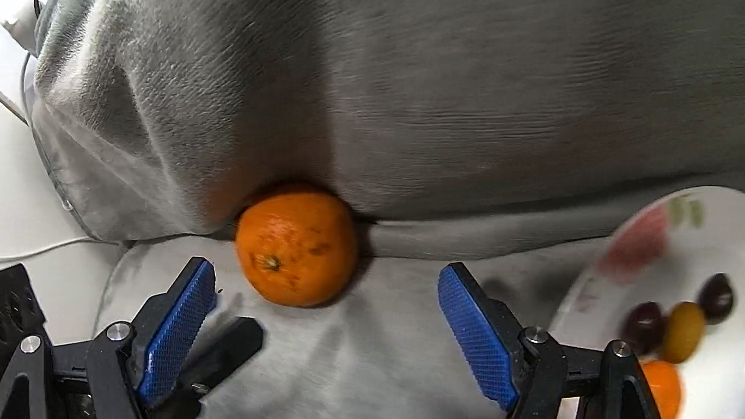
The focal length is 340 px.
Operator: Tell me the width of the large orange at (294, 238) in the real world. No need to be exact. Spell it out.
Robot: Sixty-seven millimetres.
